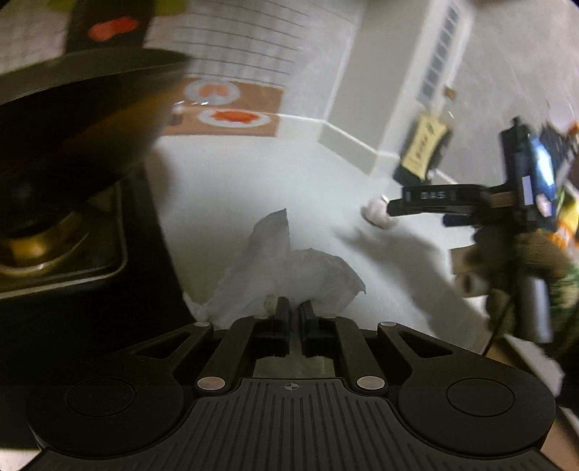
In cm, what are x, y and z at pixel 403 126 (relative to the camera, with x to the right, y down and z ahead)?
(26.1, -26.3, 54.4)

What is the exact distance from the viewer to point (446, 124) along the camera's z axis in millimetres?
487

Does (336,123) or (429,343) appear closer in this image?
(429,343)

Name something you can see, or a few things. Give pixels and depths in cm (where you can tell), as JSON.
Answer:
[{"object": "stove", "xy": [72, 261], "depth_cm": 17.7}, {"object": "dark wok", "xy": [72, 120], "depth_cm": 8.2}, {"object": "pale countertop", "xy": [253, 180], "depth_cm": 40.6}, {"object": "crumpled white tissue", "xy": [285, 270]}, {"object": "partly hidden garlic", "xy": [376, 217], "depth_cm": 38.9}]

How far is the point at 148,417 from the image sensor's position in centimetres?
4.4

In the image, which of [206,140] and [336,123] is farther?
[336,123]

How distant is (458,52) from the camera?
1.527ft

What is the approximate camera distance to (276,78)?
0.522 m

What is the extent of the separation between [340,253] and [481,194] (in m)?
0.175

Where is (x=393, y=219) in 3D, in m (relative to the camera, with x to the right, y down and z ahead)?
(0.157, -0.033, 0.387)

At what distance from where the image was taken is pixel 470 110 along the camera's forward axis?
19.99 inches

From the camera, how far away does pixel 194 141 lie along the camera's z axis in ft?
1.548

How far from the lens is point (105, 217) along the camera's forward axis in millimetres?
231

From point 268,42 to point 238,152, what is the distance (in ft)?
0.837

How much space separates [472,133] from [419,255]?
1.390 feet

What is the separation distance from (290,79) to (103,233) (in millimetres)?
519

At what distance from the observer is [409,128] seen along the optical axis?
0.556 m

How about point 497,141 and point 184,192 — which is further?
point 497,141
